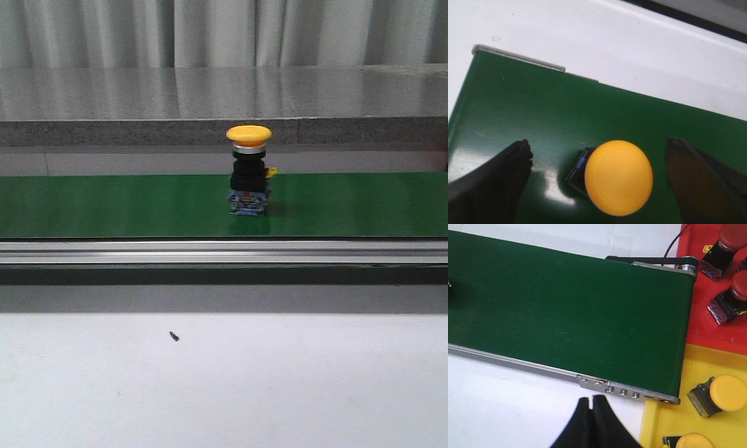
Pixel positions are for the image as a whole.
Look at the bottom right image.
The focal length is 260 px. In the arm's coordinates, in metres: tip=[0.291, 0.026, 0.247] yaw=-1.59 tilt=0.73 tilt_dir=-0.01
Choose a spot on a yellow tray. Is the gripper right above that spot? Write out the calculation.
Yellow tray: pixel (740, 363)
Spot straight below the gripper: (598, 435)
Error right in the image ~ 0.184 m
Error up in the image ~ 0.088 m
Image right, in the arm's axes = (cos(yaw), sin(yaw)) = (cos(-1.59), sin(-1.59)) = (-0.019, -1.000)
Image up, in the arm's axes = (-sin(yaw), cos(yaw)) = (1.000, -0.019)
Move = error right * image right + error up * image up = 0.184 * (-0.019, -1.000) + 0.088 * (1.000, -0.019) = (0.085, -0.186) m
Goal = tip + move = (0.291, 0.026) + (0.085, -0.186) = (0.376, -0.160) m
Distance to move = sqrt(0.085**2 + (-0.186)**2) = 0.205 m
Lined up (within 0.02 m)? 0.205 >= 0.02, so no
